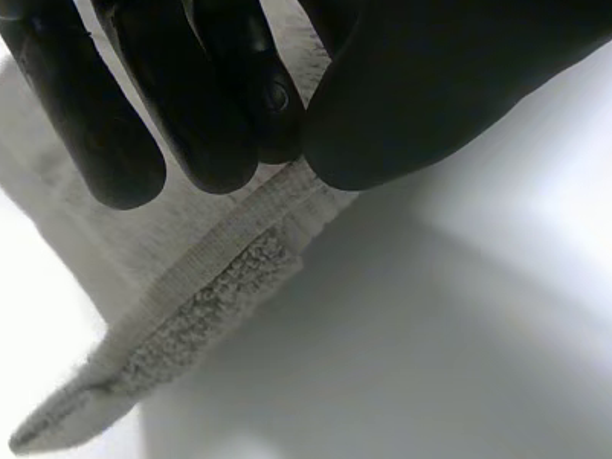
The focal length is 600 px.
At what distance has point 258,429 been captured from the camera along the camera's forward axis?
169 millimetres

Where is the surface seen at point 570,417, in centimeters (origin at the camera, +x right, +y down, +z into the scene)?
(6.2, 4.4, 14.4)

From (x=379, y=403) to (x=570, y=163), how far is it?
0.086 meters

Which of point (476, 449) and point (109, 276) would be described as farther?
point (109, 276)

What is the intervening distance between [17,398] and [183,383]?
85 mm

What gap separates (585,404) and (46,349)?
189mm

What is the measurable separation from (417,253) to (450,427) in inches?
1.94

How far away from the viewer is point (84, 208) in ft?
0.883

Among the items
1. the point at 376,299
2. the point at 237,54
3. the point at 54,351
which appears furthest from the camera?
the point at 54,351

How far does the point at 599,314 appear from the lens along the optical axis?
5.90 inches

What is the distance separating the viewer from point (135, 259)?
23.7 cm

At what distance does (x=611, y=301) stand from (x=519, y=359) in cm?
2.7

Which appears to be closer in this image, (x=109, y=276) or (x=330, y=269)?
(x=330, y=269)

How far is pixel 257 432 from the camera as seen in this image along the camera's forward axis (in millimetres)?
168

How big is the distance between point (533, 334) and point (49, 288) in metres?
0.194

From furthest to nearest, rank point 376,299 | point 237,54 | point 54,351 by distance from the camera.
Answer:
point 54,351
point 376,299
point 237,54

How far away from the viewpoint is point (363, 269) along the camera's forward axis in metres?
0.180

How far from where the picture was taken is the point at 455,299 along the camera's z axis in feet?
0.544

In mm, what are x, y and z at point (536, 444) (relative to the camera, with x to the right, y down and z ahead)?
(54, 50, 144)

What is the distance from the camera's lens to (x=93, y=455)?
18.6cm

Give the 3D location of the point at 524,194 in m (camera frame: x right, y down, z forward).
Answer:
(0.062, -0.010, 0.173)

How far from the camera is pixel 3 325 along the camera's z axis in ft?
0.836

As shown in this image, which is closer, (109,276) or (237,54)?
(237,54)
